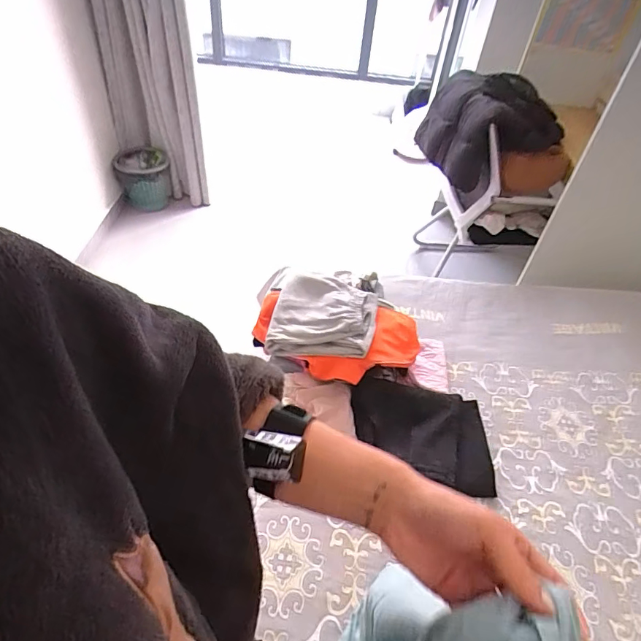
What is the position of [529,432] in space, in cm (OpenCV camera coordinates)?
(52.5, 28.1, 116.2)

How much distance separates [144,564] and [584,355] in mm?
1370

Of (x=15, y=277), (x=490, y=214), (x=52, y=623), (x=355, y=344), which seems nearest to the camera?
(x=52, y=623)

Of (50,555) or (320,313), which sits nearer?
(50,555)

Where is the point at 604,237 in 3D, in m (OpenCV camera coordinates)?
(1.121, -0.327, 1.824)

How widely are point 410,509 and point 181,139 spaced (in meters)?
2.735

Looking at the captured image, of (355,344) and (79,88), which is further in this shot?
(79,88)

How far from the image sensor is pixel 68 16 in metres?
2.100

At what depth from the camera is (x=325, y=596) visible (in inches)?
34.29

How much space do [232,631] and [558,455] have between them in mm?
1010

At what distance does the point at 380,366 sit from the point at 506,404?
35.9cm

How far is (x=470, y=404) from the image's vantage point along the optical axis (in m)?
1.157

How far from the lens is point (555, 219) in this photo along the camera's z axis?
1.782 metres

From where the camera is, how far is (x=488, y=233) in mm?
1800

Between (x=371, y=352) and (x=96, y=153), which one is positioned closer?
(x=371, y=352)

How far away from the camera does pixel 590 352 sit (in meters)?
1.330

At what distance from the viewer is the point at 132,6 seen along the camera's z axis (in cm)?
225.0

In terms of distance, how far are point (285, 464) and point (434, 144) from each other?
1.938 m

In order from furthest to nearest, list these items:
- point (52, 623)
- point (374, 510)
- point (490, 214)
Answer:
point (490, 214) → point (374, 510) → point (52, 623)

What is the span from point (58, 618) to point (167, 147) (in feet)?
9.104

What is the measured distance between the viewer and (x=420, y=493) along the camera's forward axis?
340mm

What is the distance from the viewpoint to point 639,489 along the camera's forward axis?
3.507 feet

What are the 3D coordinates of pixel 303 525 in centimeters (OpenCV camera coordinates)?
(-3.5, 42.2, 95.4)
